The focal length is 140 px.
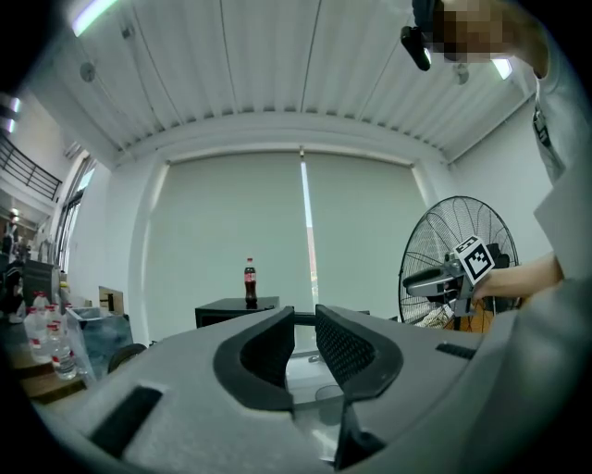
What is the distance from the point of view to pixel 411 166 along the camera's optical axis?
1.698 metres

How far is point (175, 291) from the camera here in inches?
39.94

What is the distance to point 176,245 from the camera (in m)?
1.113

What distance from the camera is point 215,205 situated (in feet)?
4.116

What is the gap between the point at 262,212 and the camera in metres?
1.288

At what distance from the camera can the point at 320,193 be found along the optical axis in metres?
1.400

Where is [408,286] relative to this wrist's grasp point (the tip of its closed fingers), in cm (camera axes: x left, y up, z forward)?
(-22.8, -5.4, 14.2)

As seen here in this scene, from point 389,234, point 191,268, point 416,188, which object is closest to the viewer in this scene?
point 191,268

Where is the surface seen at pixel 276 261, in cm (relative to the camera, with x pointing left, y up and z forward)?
(20.8, -21.3, 119.9)

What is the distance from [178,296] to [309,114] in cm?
234.1

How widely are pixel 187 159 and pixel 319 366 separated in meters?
2.608

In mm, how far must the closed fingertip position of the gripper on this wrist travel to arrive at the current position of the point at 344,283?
1221

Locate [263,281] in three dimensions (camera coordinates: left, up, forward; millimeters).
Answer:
(315, -384, 1147)

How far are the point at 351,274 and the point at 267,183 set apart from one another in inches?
47.57

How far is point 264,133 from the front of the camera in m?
1.312

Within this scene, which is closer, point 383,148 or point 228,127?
point 228,127

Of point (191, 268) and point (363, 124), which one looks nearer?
point (191, 268)

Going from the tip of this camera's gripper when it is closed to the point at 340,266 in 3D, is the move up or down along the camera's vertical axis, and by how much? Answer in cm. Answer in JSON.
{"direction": "down", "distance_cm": 21.2}

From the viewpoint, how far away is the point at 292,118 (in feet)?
4.226

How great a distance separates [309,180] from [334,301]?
1.224 meters

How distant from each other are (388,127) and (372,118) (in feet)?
0.965

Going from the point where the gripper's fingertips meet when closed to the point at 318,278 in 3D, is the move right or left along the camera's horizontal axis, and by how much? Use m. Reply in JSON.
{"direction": "right", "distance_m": 0.155}

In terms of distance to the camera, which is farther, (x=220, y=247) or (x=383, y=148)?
(x=383, y=148)

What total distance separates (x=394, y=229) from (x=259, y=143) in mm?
1790

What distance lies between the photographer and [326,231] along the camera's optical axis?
1.302m

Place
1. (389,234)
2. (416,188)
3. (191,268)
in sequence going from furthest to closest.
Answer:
(416,188), (389,234), (191,268)

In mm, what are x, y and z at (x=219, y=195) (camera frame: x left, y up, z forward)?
(817, 421, 1282)
